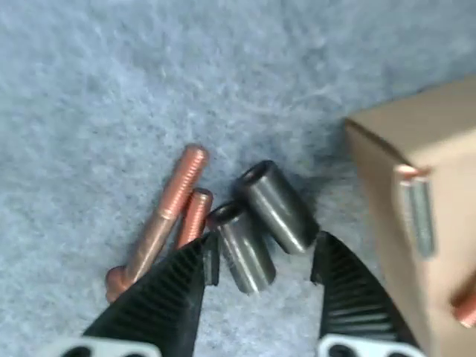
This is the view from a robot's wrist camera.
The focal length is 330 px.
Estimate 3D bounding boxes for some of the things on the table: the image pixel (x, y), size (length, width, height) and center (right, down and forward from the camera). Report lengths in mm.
- dark metal cylinder: [264, 187], [35, 17, 16], [16, 10, 128] mm

